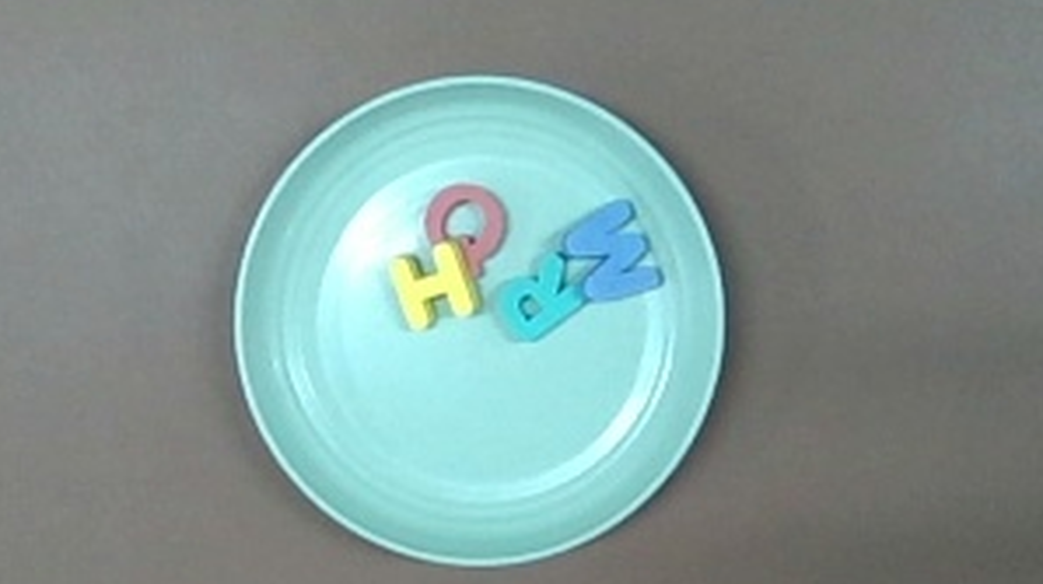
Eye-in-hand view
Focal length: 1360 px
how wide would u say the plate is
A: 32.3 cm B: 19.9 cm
B
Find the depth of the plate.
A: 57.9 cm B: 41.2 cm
A
